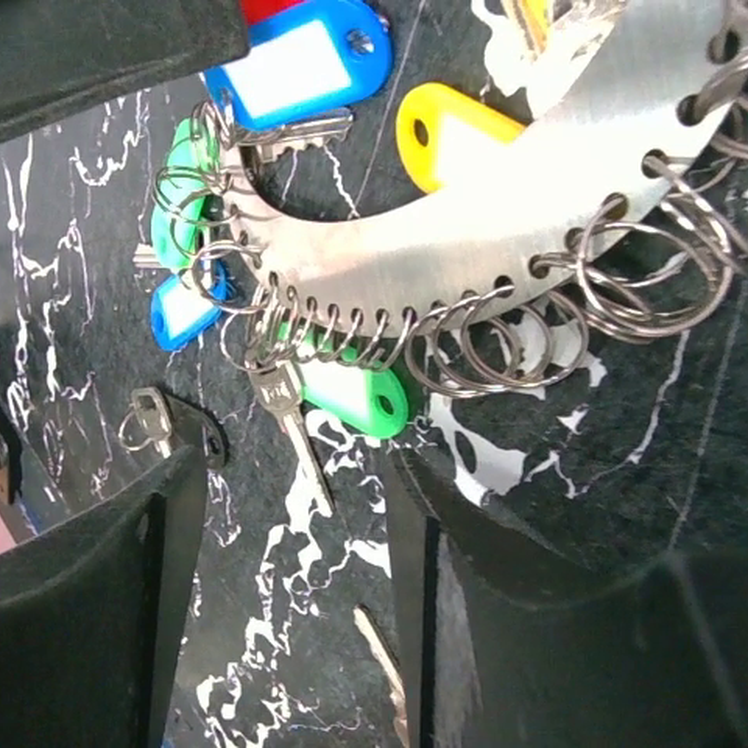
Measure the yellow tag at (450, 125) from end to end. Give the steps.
True span ~ 2.0 cm
Endpoints: (406, 170), (476, 100)
Span in the image = sqrt((476 - 406)**2 + (170 - 100)**2) = 99 px
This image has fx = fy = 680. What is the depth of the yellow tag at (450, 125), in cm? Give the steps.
Distance from the camera = focal length * true span / span in the image = 680 * 2.0 / 99 = 13.7 cm
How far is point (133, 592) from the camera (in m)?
0.09
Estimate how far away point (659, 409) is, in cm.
11.8
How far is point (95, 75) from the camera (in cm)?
12.3
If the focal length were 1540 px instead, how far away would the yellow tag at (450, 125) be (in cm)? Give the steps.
Distance from the camera = focal length * true span / span in the image = 1540 * 2.0 / 99 = 31.1 cm
